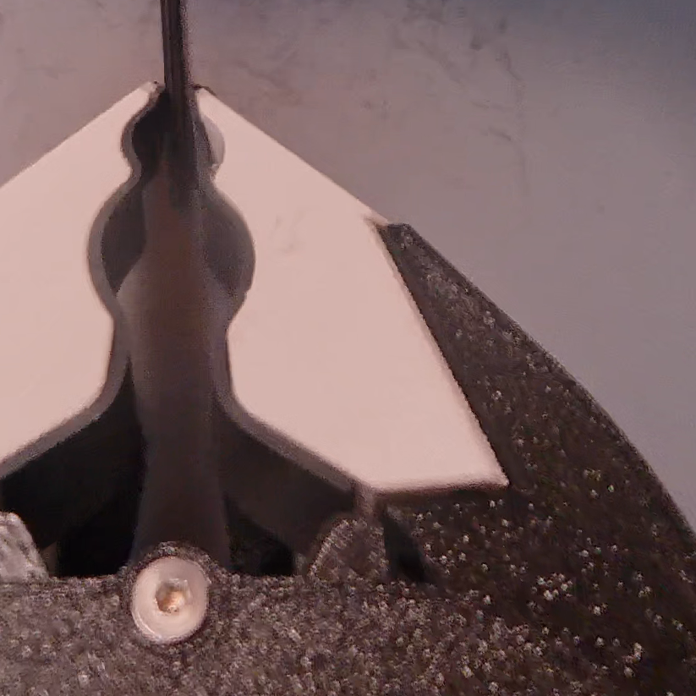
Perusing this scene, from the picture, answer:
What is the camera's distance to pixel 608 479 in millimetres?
78

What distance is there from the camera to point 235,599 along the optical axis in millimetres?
59

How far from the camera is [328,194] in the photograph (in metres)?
0.103

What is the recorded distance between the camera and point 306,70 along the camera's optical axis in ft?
0.494

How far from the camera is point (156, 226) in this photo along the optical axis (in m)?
0.142

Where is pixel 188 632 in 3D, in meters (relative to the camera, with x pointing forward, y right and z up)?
(0.058, -0.013, -0.021)

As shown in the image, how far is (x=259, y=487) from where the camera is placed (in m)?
0.080

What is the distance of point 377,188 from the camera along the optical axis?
0.159m

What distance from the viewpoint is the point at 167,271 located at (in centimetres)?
14.4

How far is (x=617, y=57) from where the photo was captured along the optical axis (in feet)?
0.583
